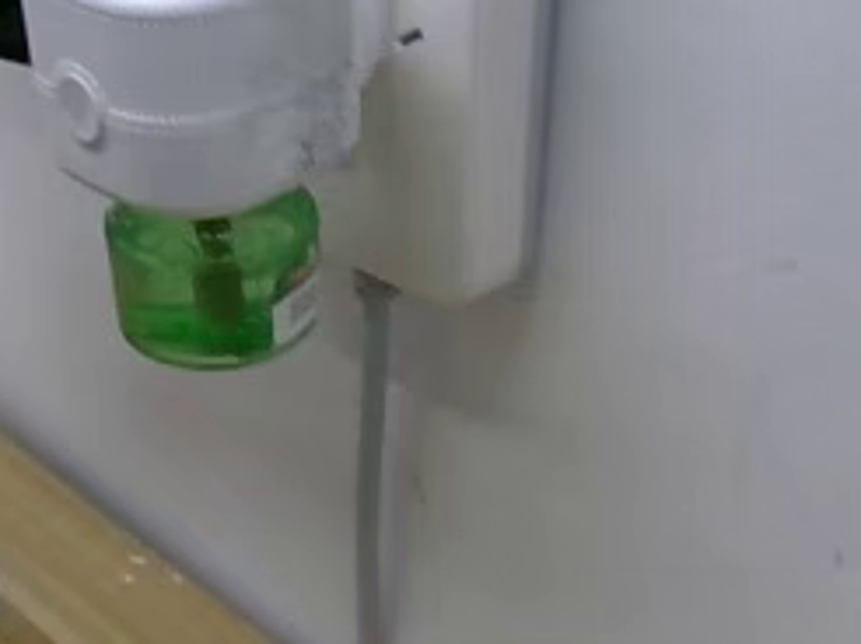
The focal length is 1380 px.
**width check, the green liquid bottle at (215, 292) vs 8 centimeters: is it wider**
No.

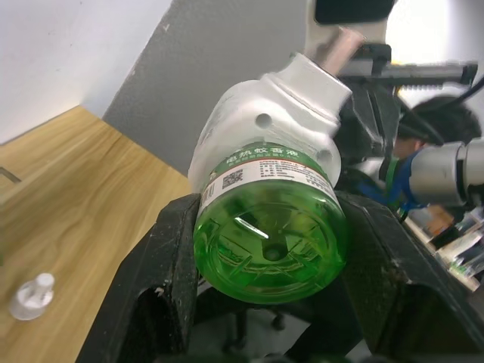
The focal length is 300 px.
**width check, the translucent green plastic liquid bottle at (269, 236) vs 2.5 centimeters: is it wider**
Yes.

